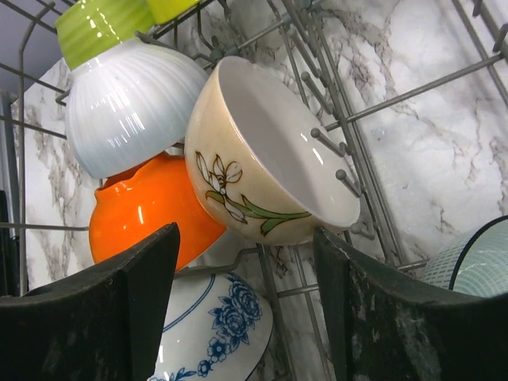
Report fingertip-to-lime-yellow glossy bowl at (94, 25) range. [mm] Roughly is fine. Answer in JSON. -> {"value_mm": 245}
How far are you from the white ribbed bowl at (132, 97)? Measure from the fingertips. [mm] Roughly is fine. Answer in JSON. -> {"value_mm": 112}
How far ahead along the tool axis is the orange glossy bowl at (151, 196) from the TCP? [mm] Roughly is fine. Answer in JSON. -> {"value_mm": 37}
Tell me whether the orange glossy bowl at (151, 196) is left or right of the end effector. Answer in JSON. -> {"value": "left"}
